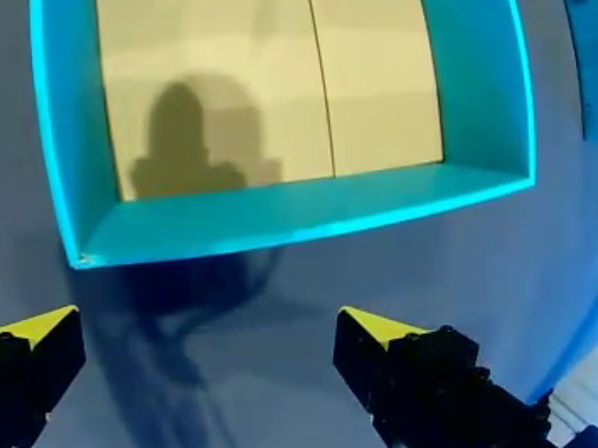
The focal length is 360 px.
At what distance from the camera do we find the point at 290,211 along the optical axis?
0.25m

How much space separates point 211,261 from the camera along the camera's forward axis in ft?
1.15

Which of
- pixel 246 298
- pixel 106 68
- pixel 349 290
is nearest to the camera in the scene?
pixel 106 68

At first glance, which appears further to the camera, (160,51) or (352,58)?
(352,58)

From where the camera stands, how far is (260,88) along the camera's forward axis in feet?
1.04

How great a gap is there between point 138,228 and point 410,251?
31.3cm

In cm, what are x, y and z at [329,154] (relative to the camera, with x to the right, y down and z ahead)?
(3.2, -6.9, 35.3)

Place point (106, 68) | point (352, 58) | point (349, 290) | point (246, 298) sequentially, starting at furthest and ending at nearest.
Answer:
point (349, 290) > point (246, 298) > point (352, 58) > point (106, 68)

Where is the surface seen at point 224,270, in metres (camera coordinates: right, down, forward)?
(-0.074, 0.048, 0.357)

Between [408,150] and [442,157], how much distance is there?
5.3 centimetres

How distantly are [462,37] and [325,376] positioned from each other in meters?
0.42

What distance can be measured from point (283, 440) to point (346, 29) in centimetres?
52.9

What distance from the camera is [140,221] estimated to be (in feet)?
0.81

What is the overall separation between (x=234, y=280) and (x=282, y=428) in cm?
25.0

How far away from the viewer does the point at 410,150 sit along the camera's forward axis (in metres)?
0.38

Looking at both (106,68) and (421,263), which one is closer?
(106,68)

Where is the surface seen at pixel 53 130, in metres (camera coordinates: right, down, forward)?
(-0.134, -0.050, 0.157)

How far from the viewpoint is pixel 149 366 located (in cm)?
36.4

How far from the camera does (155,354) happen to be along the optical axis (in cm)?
36.2

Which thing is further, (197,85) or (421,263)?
(421,263)

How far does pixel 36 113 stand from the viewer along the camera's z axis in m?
0.26

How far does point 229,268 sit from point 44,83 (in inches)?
9.95

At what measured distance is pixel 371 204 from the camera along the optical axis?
254 mm
